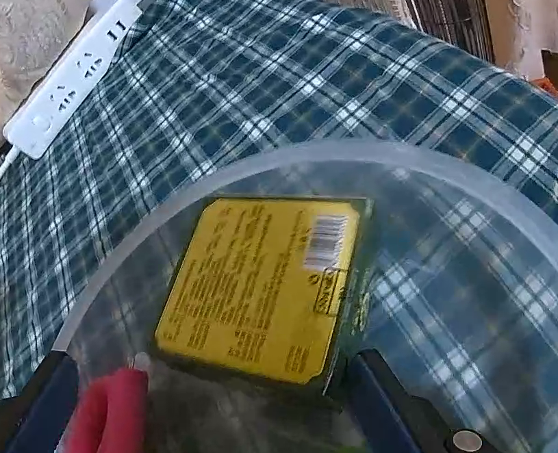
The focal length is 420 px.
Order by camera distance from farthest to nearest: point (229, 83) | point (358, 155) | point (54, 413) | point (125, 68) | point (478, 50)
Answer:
point (478, 50), point (125, 68), point (229, 83), point (358, 155), point (54, 413)

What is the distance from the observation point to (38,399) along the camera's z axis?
7.9 centimetres

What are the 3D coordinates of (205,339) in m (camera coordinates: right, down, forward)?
(-0.022, 0.035, 0.127)

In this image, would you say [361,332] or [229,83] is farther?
[229,83]

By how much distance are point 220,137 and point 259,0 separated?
5.55 inches

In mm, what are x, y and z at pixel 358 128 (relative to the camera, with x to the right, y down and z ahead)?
(37, -45, 189)

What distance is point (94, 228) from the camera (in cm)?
25.0

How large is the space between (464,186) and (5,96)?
0.377m

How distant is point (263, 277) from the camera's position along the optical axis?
0.129 meters

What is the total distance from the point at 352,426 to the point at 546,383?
0.220 feet

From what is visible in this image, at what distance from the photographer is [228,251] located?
0.460 ft

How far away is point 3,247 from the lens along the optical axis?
313mm

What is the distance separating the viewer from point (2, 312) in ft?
0.882

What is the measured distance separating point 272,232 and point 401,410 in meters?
0.071

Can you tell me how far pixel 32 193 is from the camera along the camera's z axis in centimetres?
33.2

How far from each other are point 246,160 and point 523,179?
0.362 feet

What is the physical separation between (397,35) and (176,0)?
0.245m

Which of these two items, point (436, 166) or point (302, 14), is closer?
point (436, 166)

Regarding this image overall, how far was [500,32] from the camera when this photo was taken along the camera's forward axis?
68.6 cm

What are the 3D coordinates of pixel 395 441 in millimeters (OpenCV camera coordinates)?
(26, 45, 80)

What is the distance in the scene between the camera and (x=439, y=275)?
0.142 m

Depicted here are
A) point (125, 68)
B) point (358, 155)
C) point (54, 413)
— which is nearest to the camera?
point (54, 413)

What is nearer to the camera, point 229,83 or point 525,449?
point 525,449
